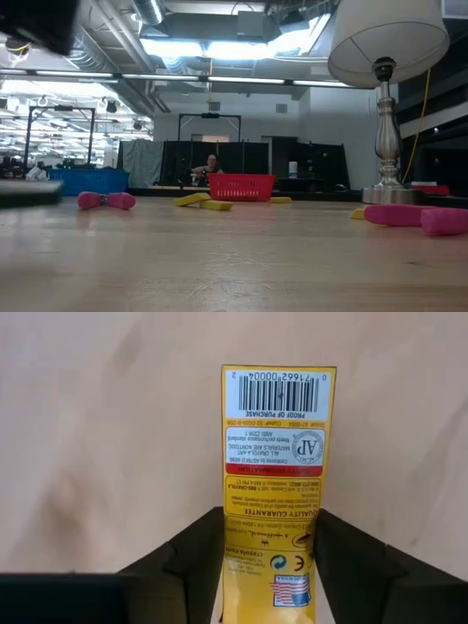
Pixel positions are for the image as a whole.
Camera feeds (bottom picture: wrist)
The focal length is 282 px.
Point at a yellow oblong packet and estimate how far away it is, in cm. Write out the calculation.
Pixel: (275, 442)
Edges: (224, 494), (321, 494)
Apparent size = 321 - 224 = 97 px
Actual size ≈ 3.3 cm
Depth = focal length · actual size / apparent size = 282 · 3.3 / 97 = 9.6 cm
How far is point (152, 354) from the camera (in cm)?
13.2
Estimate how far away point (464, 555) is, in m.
0.128
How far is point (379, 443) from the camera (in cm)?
12.7
